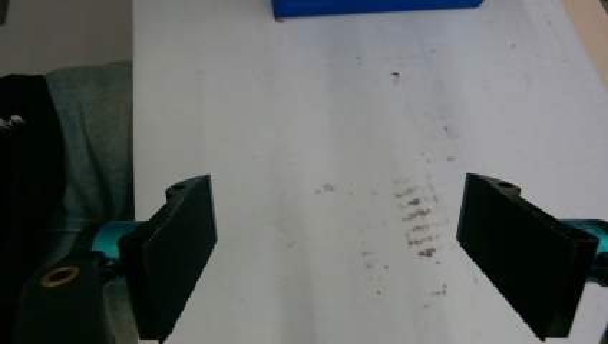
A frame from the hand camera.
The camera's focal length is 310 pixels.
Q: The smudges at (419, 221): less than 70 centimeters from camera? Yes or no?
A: yes
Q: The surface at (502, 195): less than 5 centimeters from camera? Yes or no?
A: no
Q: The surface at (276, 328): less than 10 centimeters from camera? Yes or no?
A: no
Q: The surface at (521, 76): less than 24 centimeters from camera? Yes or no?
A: no
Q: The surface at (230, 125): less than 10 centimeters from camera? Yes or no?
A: no
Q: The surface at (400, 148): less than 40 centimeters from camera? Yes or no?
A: yes
